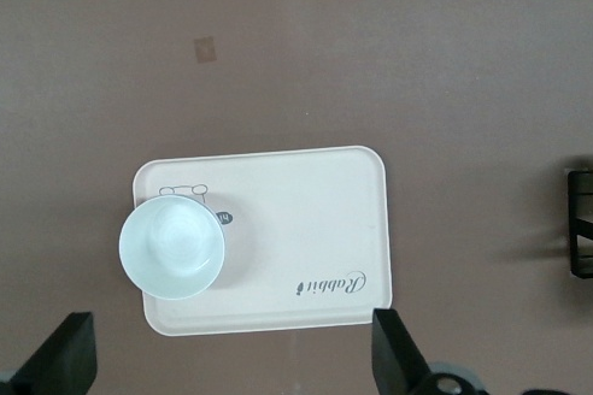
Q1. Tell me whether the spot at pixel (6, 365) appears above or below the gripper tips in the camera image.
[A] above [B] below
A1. [B] below

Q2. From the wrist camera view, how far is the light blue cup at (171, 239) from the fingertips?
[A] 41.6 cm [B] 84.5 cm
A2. [A] 41.6 cm

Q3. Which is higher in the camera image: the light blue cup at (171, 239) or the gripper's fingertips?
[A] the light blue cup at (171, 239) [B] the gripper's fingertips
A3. [A] the light blue cup at (171, 239)

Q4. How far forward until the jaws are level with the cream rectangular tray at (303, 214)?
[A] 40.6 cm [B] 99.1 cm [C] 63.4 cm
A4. [A] 40.6 cm

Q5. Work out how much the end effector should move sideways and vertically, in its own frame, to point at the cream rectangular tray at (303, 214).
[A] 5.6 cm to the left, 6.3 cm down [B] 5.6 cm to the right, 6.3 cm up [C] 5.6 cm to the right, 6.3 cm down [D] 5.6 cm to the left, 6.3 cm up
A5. [C] 5.6 cm to the right, 6.3 cm down

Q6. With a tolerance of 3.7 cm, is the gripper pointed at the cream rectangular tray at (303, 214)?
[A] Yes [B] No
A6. [B] No

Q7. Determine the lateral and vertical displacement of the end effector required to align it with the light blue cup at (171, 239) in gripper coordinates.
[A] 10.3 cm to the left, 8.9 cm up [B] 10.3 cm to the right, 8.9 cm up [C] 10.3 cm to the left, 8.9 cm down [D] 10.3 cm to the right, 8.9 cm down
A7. [C] 10.3 cm to the left, 8.9 cm down

